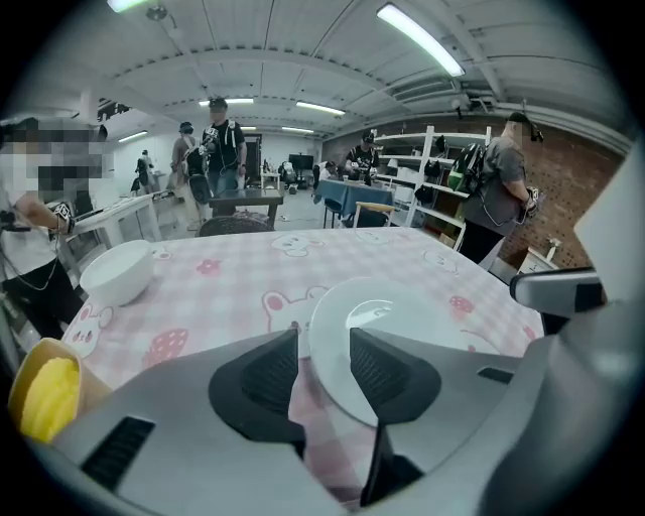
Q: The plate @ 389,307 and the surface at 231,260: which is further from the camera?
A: The surface at 231,260
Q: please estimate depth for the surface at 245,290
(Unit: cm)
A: 16.0 cm
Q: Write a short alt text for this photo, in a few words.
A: Gripper over a checked tablecloth in a workshop
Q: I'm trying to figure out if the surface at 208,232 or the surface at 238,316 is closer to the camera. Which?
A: The surface at 238,316
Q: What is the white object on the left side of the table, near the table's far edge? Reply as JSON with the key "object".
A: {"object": "bowl"}
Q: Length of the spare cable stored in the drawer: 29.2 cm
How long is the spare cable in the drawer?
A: The spare cable is 29.2 cm long.
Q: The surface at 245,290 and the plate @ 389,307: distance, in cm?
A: 16.3 cm
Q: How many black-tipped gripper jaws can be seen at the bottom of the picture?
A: There are two black-tipped gripper jaws.
